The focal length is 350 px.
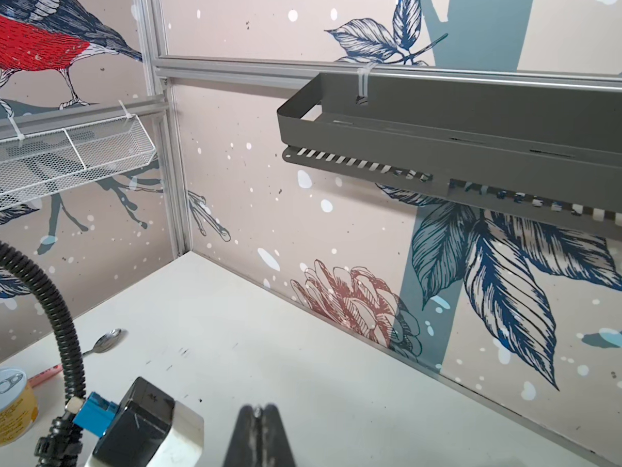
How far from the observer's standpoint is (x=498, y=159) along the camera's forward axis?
1.045ft

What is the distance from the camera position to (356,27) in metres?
0.50

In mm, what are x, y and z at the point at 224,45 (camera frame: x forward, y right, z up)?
(610, -159, 320)

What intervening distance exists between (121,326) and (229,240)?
0.956 feet

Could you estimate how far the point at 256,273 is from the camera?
79.5 cm

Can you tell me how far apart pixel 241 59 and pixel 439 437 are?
618mm

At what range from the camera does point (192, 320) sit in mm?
655

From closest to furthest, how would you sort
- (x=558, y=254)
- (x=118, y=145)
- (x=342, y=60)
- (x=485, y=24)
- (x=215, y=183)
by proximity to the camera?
1. (x=485, y=24)
2. (x=558, y=254)
3. (x=342, y=60)
4. (x=118, y=145)
5. (x=215, y=183)

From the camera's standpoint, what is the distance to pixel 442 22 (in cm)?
45.7

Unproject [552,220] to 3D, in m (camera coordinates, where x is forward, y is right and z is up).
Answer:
(0.338, 0.205, 0.011)

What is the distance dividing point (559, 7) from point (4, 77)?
0.75 meters

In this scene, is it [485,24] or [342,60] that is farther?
[342,60]

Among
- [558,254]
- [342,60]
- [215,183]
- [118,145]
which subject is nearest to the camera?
[558,254]

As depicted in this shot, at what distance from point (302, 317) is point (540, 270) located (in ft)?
1.24

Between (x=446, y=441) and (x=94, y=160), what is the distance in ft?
2.26

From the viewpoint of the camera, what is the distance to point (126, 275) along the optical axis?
2.562 feet

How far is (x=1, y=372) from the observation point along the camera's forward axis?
44.9cm

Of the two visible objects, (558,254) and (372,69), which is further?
(558,254)

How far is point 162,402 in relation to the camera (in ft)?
0.57

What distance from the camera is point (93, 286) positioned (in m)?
0.71

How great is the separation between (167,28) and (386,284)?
0.63m

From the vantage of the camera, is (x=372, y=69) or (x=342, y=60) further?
(x=342, y=60)

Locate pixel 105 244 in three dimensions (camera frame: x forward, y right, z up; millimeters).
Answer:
(710, -456, -22)
